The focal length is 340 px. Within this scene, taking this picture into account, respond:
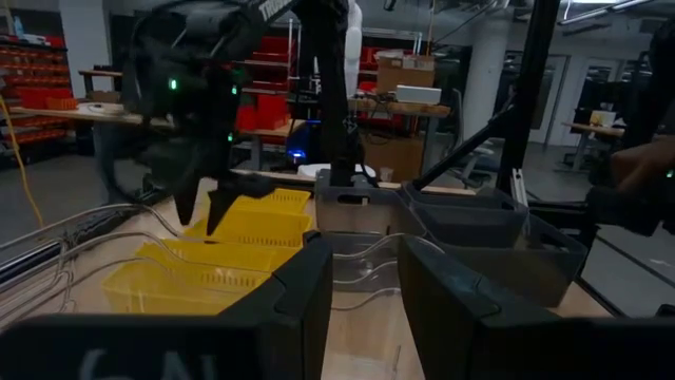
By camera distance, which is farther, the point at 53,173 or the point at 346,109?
the point at 53,173

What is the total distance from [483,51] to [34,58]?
518.4 cm

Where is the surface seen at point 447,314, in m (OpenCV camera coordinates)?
(0.022, 0.025, 0.070)

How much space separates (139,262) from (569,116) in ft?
17.953

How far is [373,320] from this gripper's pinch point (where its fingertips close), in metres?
0.324

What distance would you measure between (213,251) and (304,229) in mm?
149

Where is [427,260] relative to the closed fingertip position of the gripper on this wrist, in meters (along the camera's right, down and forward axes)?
(0.011, -0.003, -0.025)

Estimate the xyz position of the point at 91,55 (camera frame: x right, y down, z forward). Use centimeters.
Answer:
(-310.3, -172.0, 420.6)

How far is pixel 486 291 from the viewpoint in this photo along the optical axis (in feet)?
0.223

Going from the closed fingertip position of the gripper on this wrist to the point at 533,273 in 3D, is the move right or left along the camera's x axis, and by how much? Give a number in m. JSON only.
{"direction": "right", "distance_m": 0.237}

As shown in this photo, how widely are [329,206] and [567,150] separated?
4.965 metres

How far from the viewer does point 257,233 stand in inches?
21.28

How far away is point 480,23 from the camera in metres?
4.215

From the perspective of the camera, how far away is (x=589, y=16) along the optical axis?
4.304 metres

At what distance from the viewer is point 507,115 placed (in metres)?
0.744

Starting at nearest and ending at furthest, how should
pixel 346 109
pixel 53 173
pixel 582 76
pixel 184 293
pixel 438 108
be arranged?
pixel 184 293 < pixel 346 109 < pixel 438 108 < pixel 53 173 < pixel 582 76

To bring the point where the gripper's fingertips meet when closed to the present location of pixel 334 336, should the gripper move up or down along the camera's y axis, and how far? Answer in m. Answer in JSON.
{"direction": "down", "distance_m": 0.136}

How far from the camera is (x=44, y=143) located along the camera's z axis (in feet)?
11.762

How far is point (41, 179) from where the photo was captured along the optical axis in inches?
120.46

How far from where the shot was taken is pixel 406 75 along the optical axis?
266.5 centimetres

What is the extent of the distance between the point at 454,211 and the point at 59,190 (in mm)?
3441

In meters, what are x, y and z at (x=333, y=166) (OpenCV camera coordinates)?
(-0.014, -0.058, 0.729)

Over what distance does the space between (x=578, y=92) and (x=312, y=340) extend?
5.651 meters

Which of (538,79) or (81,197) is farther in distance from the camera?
(81,197)

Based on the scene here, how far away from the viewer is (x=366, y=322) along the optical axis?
0.399 metres

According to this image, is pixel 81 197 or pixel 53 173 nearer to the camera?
pixel 81 197

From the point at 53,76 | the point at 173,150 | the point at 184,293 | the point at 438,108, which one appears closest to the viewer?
the point at 173,150
